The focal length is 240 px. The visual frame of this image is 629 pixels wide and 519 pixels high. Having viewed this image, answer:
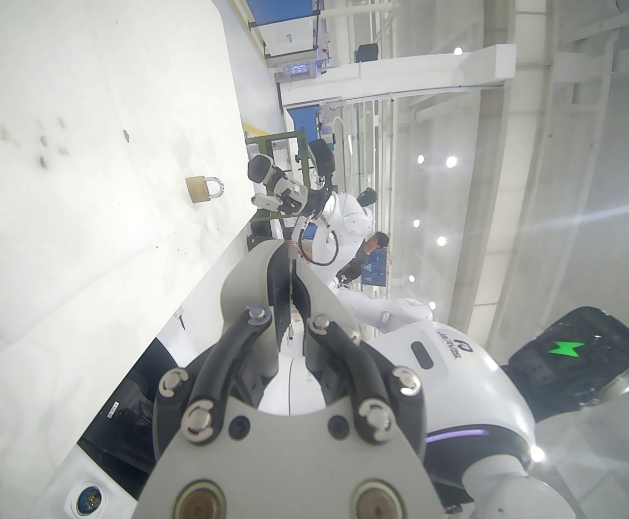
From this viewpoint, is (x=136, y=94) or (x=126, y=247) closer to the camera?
(x=126, y=247)

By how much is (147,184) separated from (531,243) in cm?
445.5

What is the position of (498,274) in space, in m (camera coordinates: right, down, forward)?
(3.219, 0.198, 3.629)

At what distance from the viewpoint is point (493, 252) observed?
3492 millimetres

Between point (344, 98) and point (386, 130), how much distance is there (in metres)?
1.342

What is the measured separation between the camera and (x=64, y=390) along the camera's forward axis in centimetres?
18.3

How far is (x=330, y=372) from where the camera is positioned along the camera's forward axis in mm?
86

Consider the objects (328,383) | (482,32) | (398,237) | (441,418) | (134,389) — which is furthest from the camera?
(398,237)

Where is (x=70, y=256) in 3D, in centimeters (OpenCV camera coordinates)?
(-20.6, -0.5, 20.1)

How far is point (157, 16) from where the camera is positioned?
341 millimetres

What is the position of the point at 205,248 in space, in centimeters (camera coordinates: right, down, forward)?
(-18.2, -2.7, 46.3)

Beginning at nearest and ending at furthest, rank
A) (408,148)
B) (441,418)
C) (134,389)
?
1. (441,418)
2. (134,389)
3. (408,148)

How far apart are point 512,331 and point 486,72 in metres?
3.811

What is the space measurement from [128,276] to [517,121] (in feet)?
14.198

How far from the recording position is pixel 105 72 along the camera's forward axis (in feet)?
0.804

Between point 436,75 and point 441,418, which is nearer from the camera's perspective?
point 441,418

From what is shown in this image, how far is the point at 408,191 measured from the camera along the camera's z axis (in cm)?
513.0

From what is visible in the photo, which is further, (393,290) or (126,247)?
(393,290)

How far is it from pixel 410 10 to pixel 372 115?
5.966ft

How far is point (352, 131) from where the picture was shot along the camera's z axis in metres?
5.367

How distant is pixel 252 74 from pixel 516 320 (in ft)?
18.285

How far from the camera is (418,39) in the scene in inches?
155.86

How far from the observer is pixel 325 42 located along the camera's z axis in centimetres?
428.6
